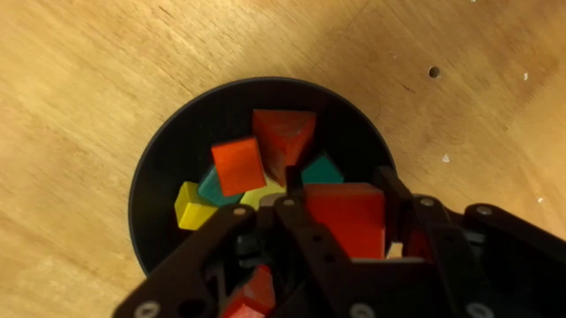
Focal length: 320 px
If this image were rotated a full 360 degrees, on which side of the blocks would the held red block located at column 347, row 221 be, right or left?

right

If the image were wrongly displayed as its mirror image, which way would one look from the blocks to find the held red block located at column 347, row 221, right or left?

left

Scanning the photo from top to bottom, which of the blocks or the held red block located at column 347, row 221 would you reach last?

the held red block

